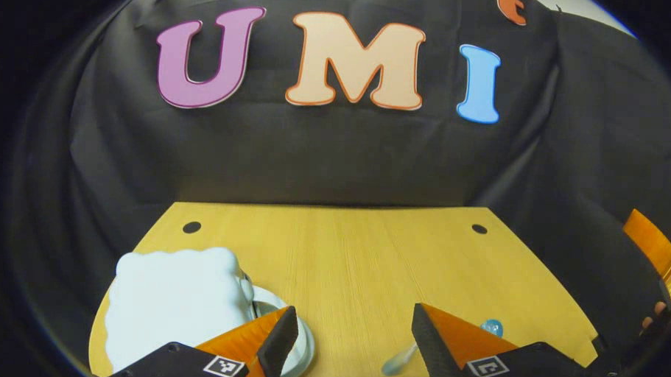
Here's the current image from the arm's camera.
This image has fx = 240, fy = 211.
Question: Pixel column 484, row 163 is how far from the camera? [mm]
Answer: 617 mm

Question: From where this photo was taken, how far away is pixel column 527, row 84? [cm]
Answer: 49.0 cm

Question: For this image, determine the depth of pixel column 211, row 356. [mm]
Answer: 63 mm

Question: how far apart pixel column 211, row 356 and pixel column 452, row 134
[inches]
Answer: 26.7 in

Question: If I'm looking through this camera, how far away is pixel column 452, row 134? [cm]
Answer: 57.5 cm

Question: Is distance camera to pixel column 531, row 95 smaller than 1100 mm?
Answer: Yes

